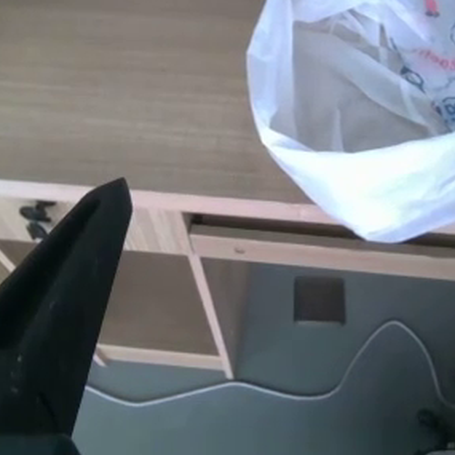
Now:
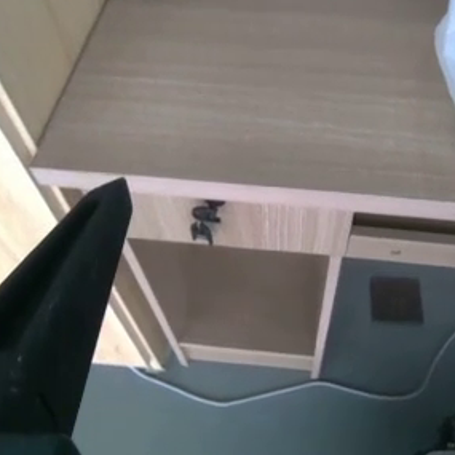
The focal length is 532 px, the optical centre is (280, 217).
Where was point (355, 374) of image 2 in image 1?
[270, 374]
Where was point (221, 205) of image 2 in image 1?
[51, 205]
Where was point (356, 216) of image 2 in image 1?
[192, 216]
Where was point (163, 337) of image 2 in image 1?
hidden
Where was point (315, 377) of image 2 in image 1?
[230, 377]
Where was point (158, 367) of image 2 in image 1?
hidden
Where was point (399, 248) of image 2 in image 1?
[243, 246]
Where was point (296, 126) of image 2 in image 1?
[122, 126]
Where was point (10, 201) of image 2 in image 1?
out of view
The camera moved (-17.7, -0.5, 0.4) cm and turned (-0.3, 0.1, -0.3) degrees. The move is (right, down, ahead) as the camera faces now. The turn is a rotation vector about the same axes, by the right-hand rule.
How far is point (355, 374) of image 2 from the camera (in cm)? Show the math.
Same point in image 1: (270, 374)
Lens distortion: small
Corrected for the turn = (270, 374) rotated by (0.3, -0.1, 0.3) degrees = (268, 371)
Disparity in x = 268 - 355 = -87 px
Pixels from centre = 268 - 280 = -12 px
Depth = (focal length * move right - pixels from centre * move ahead) / disparity = (532 * (-17.7) - (-12) * 0.4) / (-87) = (-9416.4 - (-4.8)) / (-87) = -9411.6 / (-87) = 108.2 cm
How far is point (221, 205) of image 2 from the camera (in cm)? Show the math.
Same point in image 1: (51, 205)
Lens distortion: small
Corrected for the turn = (51, 205) rotated by (0.3, -0.1, 0.3) degrees = (50, 201)
Disparity in x = 50 - 221 = -171 px
Pixels from centre = 50 - 280 = -230 px
Depth = (focal length * move right - pixels from centre * move ahead) / disparity = (532 * (-17.7) - (-230) * 0.4) / (-171) = (-9416.4 - (-92)) / (-171) = -9324.4 / (-171) = 54.5 cm
